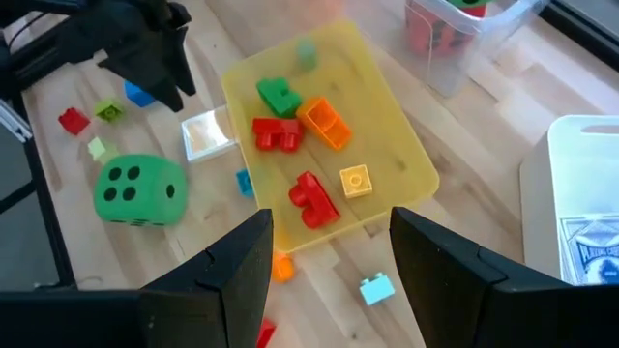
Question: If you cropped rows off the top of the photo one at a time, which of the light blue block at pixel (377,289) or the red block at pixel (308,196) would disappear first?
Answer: the red block

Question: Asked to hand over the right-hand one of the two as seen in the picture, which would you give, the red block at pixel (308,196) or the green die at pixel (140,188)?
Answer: the red block

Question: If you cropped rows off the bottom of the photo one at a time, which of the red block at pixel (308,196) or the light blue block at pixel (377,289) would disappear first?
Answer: the light blue block

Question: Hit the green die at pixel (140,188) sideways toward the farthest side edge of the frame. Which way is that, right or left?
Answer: right

